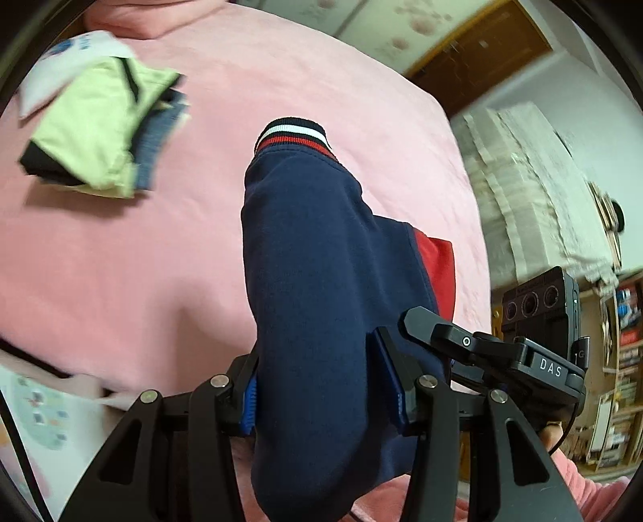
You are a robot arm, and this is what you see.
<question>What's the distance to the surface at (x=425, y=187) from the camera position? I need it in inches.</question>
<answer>About 32.8 inches from the camera.</answer>
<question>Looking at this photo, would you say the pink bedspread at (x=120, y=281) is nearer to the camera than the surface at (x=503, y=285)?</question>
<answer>yes</answer>
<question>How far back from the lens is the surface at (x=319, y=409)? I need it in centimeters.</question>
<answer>Roughly 9.0 centimeters from the viewpoint.</answer>
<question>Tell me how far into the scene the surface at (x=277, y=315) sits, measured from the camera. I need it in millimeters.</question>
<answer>Depth: 104 millimeters.</answer>
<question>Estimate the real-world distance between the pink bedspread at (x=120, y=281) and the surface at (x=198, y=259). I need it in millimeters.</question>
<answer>Estimated: 159 millimeters.</answer>
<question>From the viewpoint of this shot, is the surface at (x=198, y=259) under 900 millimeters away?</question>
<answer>yes</answer>
